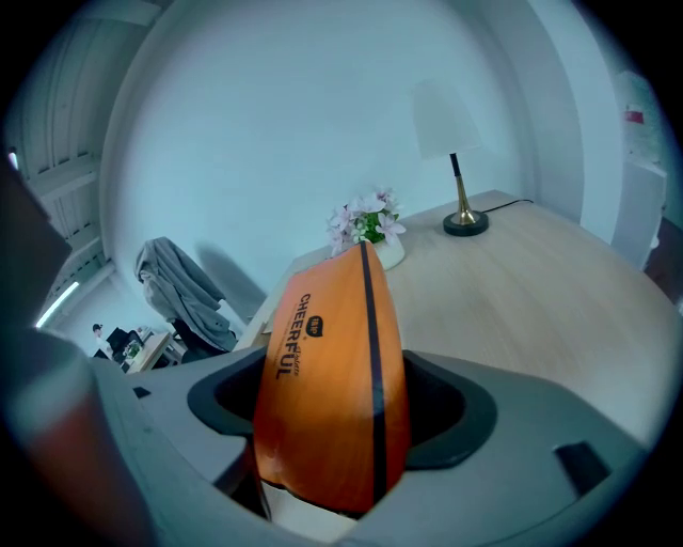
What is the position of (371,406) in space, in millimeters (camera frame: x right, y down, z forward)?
(15, 64, 63)

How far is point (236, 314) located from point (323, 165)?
1331 mm

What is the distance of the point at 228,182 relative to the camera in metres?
0.634

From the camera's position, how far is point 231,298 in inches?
43.98

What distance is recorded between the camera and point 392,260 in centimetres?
37.8

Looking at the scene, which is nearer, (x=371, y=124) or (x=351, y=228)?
(x=351, y=228)

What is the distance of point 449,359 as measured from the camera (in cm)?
7.9

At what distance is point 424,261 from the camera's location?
0.354 m

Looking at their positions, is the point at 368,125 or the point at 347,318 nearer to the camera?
the point at 347,318

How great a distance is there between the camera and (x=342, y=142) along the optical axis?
49.8cm

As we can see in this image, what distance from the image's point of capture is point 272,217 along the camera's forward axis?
0.706 m

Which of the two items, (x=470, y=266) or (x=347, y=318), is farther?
(x=470, y=266)

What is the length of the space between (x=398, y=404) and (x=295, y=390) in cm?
5.7

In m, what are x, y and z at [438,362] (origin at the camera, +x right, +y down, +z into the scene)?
(0.056, 0.052, 0.077)

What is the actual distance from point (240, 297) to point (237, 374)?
123.5cm

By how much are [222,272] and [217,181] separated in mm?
613

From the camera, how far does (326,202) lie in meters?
0.633

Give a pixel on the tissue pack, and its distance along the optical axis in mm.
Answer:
(332, 386), 75 mm
